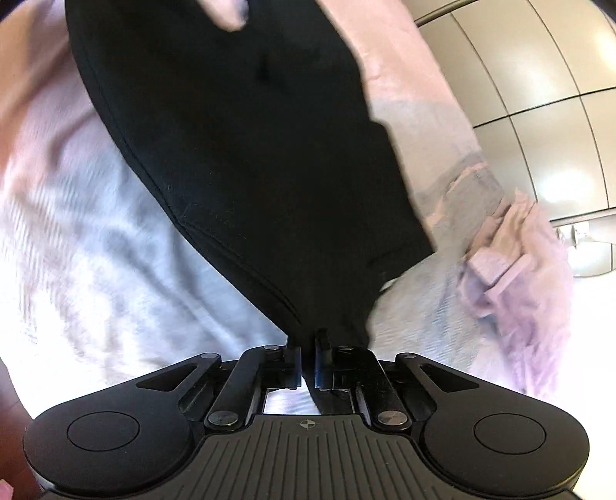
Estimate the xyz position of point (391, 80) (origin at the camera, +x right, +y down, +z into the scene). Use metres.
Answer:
(0.211, -0.443, 0.543)

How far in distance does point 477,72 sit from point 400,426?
213.4cm

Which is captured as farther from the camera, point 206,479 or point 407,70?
point 407,70

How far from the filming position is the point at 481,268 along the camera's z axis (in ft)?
1.862

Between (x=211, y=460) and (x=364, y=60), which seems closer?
(x=211, y=460)

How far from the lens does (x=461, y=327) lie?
0.528 m

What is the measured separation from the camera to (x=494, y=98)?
1.301 metres

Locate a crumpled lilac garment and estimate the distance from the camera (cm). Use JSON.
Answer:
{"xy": [516, 269], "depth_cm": 54.0}

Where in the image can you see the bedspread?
(96,250)

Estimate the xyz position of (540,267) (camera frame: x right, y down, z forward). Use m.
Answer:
(0.629, -0.004, 0.563)

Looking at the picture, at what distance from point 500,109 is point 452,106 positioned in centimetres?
97.5

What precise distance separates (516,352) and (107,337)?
2.732 ft

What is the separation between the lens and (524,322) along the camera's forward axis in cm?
54.8

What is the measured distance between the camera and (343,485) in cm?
4.0

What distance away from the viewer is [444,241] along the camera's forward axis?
55.0cm

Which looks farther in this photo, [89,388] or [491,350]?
[491,350]

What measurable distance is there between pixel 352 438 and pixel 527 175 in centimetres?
211.6

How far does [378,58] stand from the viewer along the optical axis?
1.725ft

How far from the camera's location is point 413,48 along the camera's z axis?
2.377 feet
